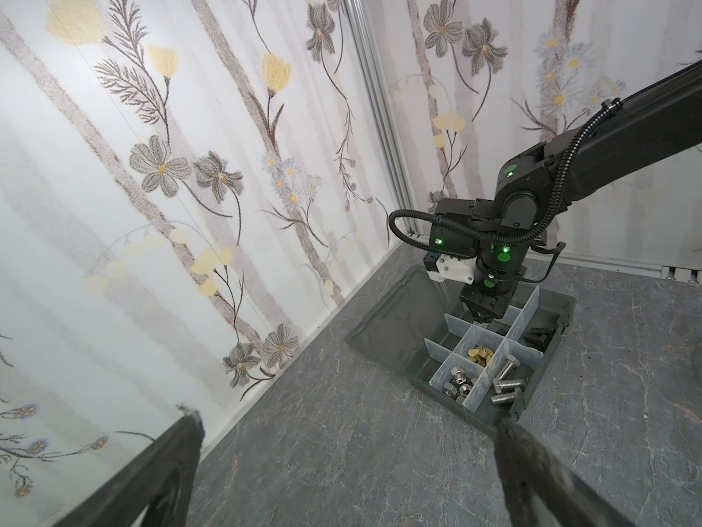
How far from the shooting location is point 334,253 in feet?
2.756

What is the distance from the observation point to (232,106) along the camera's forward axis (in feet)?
1.951

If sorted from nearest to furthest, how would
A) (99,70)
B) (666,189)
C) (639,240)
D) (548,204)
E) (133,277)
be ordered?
(548,204)
(99,70)
(133,277)
(666,189)
(639,240)

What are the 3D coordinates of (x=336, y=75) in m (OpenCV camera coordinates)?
(-0.038, -0.454, 0.752)

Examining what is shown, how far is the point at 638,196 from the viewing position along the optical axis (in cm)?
59.8

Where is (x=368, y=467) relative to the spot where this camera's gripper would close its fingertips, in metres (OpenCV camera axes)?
(0.030, 0.272, 0.401)

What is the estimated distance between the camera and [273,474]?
0.538m

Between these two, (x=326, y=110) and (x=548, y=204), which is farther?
(x=326, y=110)

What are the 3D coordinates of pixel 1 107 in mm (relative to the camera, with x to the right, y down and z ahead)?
(-473, -197, 386)

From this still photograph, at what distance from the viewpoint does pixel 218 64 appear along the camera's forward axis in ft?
1.840

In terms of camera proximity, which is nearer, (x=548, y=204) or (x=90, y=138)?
(x=548, y=204)

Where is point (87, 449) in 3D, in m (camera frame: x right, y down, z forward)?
(-0.473, 0.312, 0.519)

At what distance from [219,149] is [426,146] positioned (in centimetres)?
55.5

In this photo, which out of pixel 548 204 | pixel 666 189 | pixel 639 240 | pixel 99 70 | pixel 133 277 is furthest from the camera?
pixel 639 240

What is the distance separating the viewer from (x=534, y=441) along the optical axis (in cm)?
8.1

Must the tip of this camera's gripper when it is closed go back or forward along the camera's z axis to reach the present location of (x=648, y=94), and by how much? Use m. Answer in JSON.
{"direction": "forward", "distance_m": 0.168}

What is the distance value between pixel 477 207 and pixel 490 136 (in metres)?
0.439

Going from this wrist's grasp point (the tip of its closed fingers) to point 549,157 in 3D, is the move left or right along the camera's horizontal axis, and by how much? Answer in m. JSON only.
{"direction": "right", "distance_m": 0.208}

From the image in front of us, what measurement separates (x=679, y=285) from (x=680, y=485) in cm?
35.6

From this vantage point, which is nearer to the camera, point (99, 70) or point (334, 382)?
point (99, 70)

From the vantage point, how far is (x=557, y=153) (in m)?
0.301

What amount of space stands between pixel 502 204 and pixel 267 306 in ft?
1.843

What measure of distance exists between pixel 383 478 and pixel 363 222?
0.615 meters

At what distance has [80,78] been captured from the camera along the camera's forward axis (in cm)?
43.3

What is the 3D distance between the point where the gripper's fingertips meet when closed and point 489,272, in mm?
360

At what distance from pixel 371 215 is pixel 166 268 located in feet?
1.886

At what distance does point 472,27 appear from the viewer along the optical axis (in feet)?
2.024
